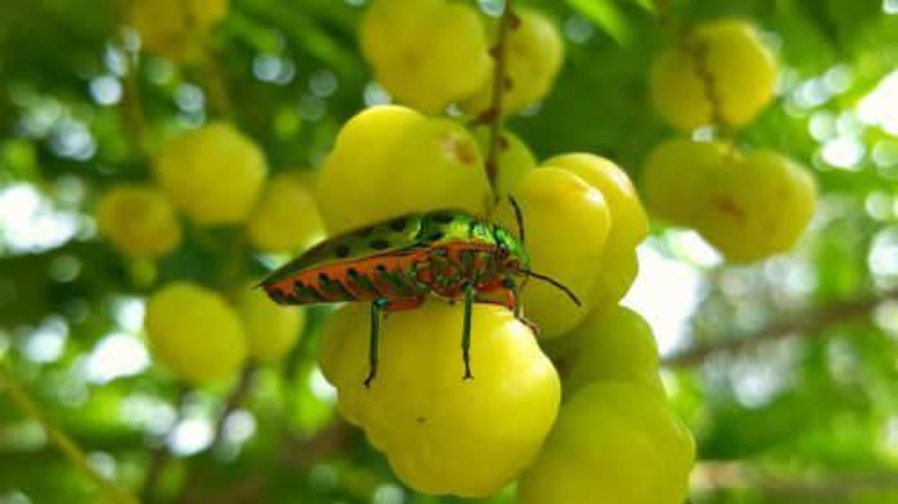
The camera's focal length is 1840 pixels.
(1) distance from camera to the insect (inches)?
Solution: 5.7in
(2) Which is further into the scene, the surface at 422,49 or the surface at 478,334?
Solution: the surface at 422,49
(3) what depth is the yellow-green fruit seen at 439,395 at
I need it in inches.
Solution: 5.6in
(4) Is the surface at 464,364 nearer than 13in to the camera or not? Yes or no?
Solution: yes
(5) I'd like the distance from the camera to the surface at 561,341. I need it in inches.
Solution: 6.4in
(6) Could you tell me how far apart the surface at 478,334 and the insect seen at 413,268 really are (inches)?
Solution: 0.3in
